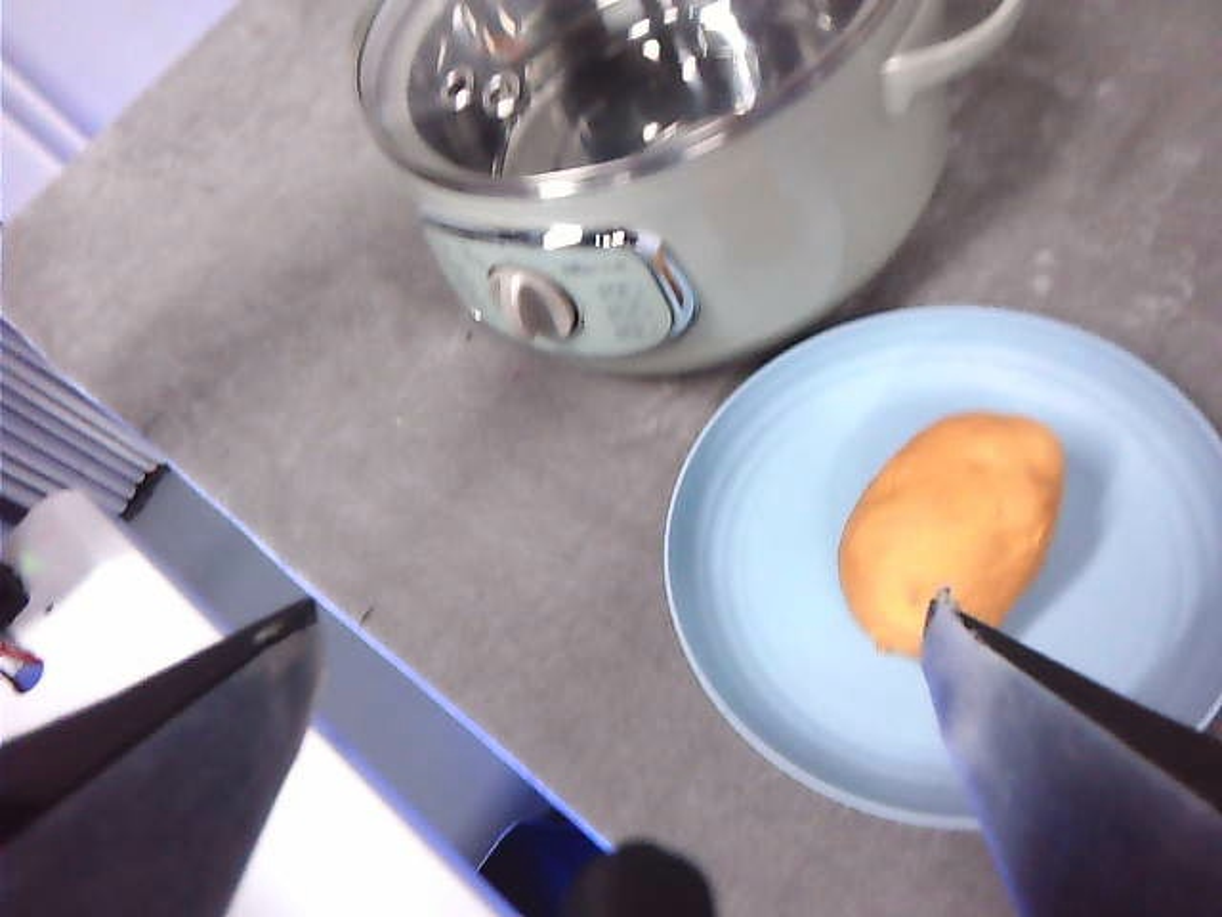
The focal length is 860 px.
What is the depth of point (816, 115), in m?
0.292
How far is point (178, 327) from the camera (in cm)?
55.3
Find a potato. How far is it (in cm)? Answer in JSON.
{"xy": [957, 514], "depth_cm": 27.5}
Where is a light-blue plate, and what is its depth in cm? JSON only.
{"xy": [1121, 606], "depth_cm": 29.8}
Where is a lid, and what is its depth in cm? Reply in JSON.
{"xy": [493, 96], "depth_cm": 41.5}
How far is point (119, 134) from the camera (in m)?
0.703
